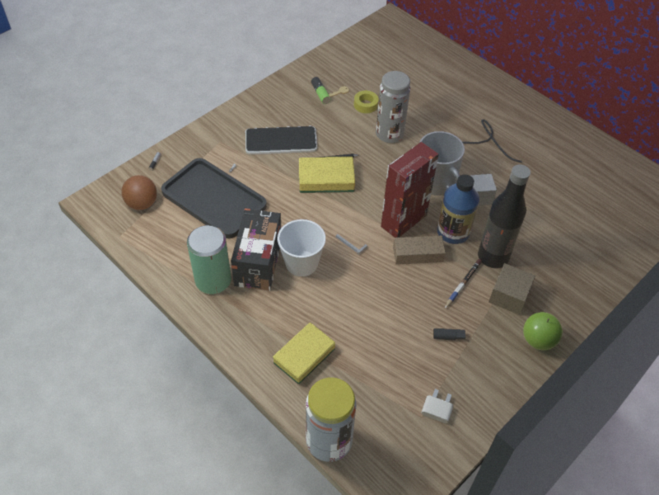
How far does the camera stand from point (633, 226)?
1.474 meters

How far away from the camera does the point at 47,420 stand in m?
2.123

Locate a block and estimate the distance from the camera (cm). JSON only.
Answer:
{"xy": [484, 188], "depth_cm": 146.8}

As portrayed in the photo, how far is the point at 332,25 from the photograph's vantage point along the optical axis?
3.227 m

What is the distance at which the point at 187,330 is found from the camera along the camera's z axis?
131.1cm

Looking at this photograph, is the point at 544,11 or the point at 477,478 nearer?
the point at 477,478

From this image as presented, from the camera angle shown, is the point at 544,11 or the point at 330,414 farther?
the point at 544,11

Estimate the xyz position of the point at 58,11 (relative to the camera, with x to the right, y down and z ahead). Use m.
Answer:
(-1.159, -1.007, 3.244)

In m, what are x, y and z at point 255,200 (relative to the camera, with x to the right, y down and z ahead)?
(-0.145, -0.093, 1.489)

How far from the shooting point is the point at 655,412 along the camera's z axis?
218.0cm

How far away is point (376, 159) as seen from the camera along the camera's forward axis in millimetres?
1567

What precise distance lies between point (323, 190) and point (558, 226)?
0.463 meters

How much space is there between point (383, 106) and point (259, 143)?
27.0 centimetres

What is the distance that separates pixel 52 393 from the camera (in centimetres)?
217.2

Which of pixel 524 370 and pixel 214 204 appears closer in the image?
pixel 524 370

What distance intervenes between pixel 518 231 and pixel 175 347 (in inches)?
50.12

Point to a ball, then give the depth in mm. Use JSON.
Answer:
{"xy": [138, 192], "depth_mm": 1421}

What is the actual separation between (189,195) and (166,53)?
1.787 m

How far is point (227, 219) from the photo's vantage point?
4.781 ft
